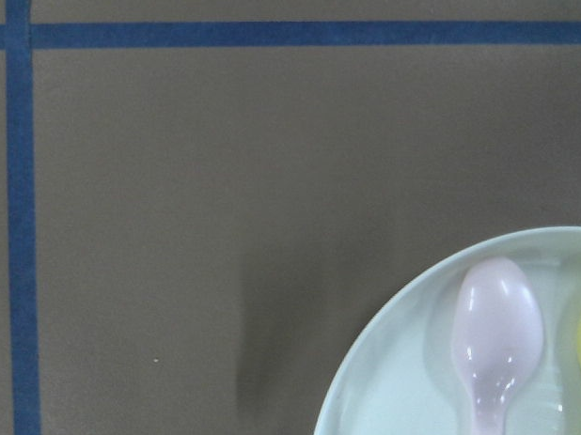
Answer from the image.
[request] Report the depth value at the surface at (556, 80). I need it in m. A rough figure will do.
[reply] 0.18 metres
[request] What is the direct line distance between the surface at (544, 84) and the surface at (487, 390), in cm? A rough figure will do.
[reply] 13 centimetres
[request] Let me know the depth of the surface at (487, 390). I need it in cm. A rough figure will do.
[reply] 16 centimetres
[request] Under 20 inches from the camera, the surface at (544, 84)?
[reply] yes
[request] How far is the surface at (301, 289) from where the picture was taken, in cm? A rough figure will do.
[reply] 17 centimetres
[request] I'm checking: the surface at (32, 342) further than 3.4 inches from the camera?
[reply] yes
